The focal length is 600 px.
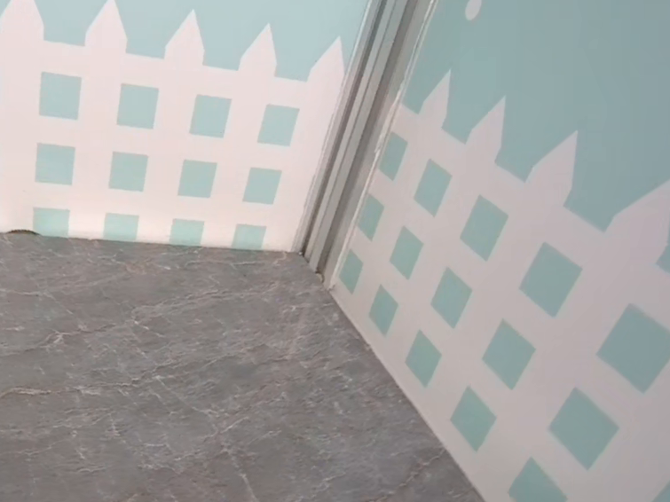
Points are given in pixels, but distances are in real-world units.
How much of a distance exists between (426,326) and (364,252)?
9.7 cm

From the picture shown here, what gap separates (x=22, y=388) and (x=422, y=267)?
0.298m

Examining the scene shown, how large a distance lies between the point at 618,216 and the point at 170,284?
262 mm

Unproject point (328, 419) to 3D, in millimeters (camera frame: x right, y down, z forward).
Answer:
(-5, 91, 352)

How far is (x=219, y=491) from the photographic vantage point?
27.3 centimetres

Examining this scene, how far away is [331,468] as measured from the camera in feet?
1.035

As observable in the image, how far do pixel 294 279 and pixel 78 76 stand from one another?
221 millimetres

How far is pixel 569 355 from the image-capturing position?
0.368 metres

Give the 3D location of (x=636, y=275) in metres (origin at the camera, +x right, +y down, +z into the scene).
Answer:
(0.139, 0.015, 0.346)

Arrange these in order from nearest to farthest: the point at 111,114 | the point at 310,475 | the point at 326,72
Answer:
the point at 310,475, the point at 111,114, the point at 326,72

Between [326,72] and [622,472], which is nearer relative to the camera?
[622,472]

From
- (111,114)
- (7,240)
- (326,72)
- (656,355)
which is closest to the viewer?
(656,355)

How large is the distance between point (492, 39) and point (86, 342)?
313 mm

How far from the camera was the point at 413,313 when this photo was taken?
1.564ft

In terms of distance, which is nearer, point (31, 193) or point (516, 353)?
point (516, 353)

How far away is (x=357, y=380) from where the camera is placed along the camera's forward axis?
39.6 centimetres

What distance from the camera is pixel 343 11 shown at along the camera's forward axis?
1.669 ft

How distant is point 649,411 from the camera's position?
0.331m

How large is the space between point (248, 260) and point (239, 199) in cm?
6.5

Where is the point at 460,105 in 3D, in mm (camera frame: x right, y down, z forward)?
(76, -88, 462)

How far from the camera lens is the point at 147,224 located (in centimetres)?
50.2

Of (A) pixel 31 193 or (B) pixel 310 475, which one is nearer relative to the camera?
(B) pixel 310 475

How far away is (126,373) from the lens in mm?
320
